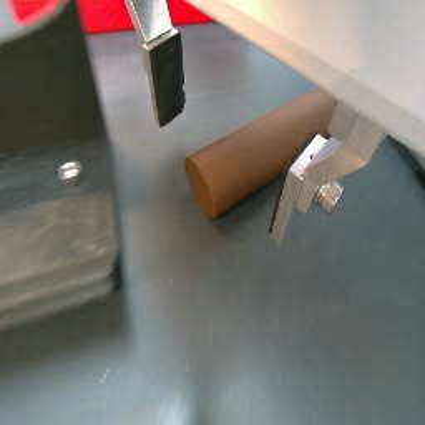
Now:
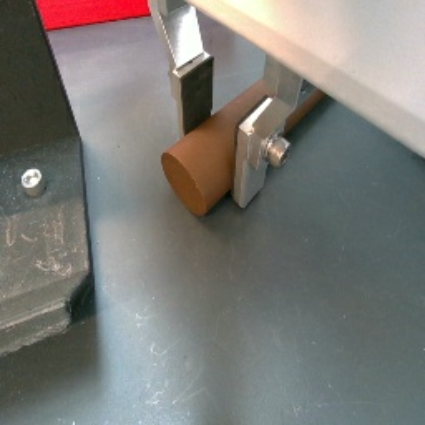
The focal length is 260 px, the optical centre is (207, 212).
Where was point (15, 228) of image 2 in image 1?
[57, 211]
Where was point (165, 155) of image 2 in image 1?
[187, 159]
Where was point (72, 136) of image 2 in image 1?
[103, 136]
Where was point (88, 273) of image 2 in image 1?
[119, 254]
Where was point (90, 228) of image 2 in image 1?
[118, 216]
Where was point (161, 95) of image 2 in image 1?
hidden
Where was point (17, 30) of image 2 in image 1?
[68, 46]
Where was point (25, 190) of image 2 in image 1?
[65, 179]
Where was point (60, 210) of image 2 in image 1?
[94, 199]
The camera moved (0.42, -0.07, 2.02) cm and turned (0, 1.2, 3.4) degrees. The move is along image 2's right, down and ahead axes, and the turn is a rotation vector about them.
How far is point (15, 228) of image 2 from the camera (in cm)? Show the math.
Match in image 1: (57, 211)
Lens distortion: small
With the camera's turn undone = (57, 211) rotated by (0, -1.2, -3.4) degrees = (50, 220)
Parallax in x = 50 - 15 = 35 px
Pixels from centre = 50 - 207 = -157 px
Depth = (focal length × move right - pixels from centre × move ahead) / parallax = (260 × 0.42 - (-157) × 2.02) / 35 = (109.2 - (-317.14)) / 35 = 426.34 / 35 = 12.2 cm
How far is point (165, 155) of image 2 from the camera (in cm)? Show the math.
Match in image 1: (187, 159)
Lens distortion: small, but non-square pixels can throw off triangulation
Estimated depth ≈ 13.6 cm
